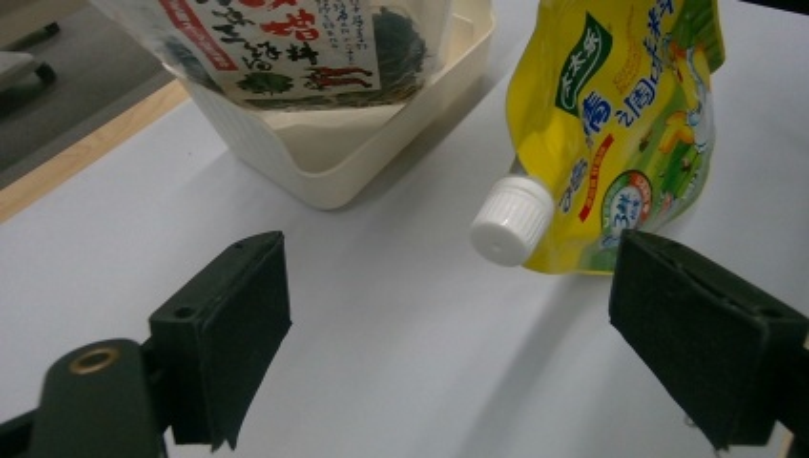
Operator: Panning which way, right or left, would be sensible if you want the yellow spouted pouch centred in the shot?
Robot: right
Operator: Ranking the objects by how close they appear to the image's bottom edge, closest first, does the yellow spouted pouch rank above the white ribbed cap located at (510, 224)?
Robot: no
Operator: If the yellow spouted pouch must end up exactly halfway across the photo, which way does it travel, right or left?
Robot: left
